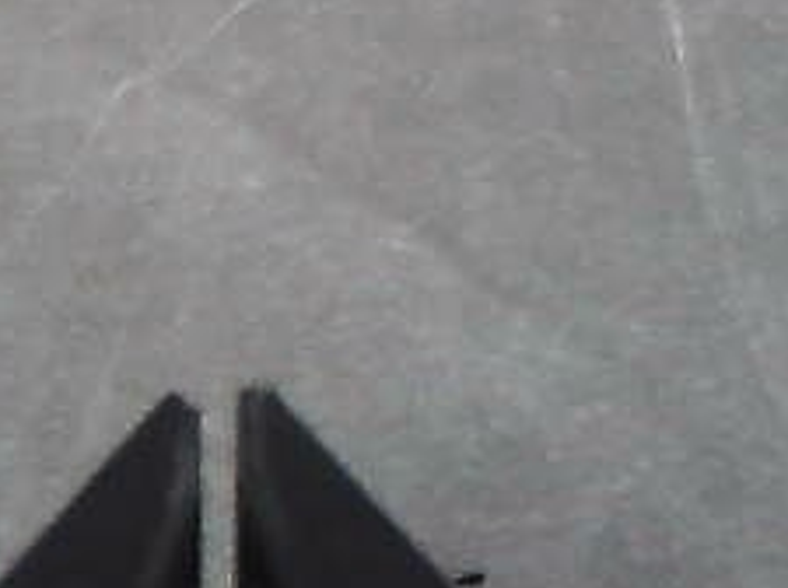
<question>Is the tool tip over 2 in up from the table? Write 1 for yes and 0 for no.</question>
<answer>1</answer>
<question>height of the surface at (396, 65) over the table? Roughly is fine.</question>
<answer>0 in</answer>
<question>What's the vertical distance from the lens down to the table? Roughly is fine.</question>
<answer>8 in</answer>
